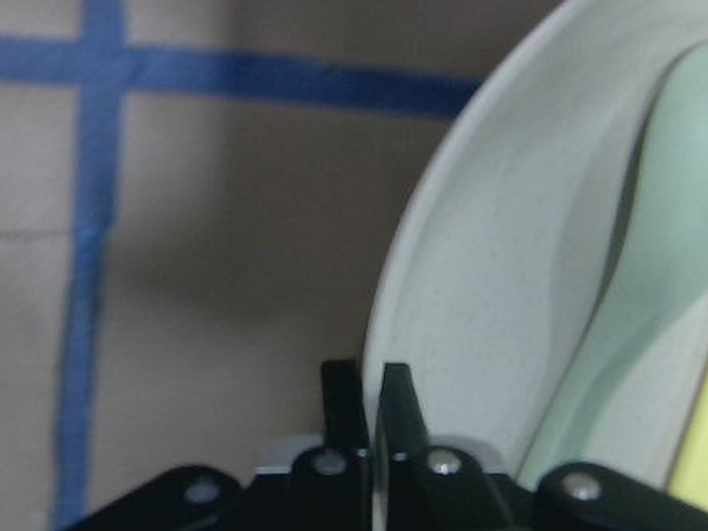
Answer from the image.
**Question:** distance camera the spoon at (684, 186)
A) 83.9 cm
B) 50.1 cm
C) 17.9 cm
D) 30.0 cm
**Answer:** C)

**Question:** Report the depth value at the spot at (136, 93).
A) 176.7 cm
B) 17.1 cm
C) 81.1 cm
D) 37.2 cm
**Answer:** B)

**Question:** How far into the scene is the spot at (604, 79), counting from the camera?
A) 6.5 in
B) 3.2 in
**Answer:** A)

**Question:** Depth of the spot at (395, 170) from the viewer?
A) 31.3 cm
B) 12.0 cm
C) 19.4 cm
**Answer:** C)

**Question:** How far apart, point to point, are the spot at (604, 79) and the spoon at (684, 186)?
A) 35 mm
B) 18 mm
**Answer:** A)

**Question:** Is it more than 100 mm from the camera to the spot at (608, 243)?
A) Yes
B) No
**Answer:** A)

